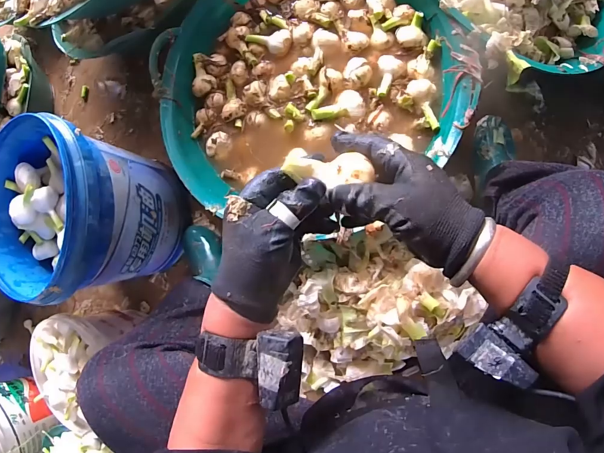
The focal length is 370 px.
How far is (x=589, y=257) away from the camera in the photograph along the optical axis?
0.230 meters

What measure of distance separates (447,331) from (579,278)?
0.368 m

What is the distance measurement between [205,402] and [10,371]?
1.304 m

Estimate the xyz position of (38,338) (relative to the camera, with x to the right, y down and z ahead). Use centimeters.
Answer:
(-55.6, 25.9, 61.3)

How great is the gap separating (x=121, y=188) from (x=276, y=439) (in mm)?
450

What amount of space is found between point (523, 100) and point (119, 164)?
81.5 cm

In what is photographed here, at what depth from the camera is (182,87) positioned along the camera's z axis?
660mm

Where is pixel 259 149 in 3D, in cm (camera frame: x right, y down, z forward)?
(-7.8, -14.0, 66.0)

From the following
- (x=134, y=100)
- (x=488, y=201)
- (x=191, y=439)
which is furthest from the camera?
(x=134, y=100)

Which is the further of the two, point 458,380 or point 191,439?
point 458,380

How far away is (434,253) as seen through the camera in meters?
0.258

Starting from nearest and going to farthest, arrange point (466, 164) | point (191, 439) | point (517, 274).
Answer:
point (517, 274), point (191, 439), point (466, 164)

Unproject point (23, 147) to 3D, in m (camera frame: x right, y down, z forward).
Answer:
(-0.538, -0.134, 0.547)

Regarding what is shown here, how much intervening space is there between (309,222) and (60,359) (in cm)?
62.7

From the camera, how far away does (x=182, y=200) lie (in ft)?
2.593

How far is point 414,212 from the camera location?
249 mm

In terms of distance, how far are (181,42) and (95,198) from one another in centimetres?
36.7

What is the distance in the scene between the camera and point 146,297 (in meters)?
0.832

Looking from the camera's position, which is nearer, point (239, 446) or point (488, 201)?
point (239, 446)

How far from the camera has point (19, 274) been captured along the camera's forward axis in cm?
53.9

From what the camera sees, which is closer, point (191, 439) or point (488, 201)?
point (191, 439)

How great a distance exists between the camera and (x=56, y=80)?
96.0 centimetres

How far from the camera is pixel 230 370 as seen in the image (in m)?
0.289
